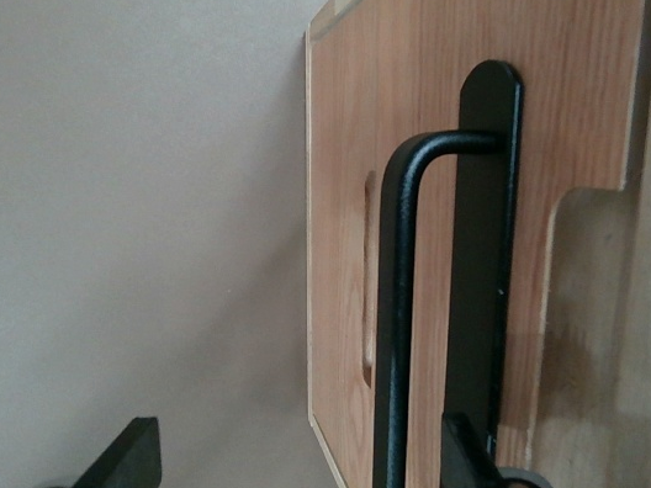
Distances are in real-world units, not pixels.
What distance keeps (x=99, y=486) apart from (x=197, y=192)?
0.282 meters

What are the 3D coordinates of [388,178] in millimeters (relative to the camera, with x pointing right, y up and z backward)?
(18, 19, -137)

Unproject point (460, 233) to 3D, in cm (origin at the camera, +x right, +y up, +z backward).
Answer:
(4.4, 0.3, -15.7)

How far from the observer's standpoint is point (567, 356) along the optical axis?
0.126 metres

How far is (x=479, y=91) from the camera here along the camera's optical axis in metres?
0.145

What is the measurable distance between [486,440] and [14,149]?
35.0 cm

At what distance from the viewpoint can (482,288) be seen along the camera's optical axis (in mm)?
146

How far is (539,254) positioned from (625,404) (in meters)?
0.041

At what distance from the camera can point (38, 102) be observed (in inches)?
13.14

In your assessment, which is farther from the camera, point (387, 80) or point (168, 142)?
point (168, 142)

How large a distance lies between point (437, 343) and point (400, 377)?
0.042m

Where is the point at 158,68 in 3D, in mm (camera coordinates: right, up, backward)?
(-122, 128, -350)

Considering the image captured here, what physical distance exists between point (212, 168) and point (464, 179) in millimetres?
257

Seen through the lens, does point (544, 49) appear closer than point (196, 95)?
Yes

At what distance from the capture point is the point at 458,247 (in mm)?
158

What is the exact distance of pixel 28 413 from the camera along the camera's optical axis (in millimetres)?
368

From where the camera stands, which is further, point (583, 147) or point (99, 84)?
point (99, 84)

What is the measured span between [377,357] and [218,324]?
270 millimetres

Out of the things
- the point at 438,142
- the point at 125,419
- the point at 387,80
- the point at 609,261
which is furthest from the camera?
the point at 125,419

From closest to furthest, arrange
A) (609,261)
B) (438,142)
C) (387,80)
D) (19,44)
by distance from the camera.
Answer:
1. (609,261)
2. (438,142)
3. (387,80)
4. (19,44)

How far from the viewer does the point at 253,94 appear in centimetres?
37.0

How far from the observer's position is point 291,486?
0.439 meters

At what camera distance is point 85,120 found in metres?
0.343
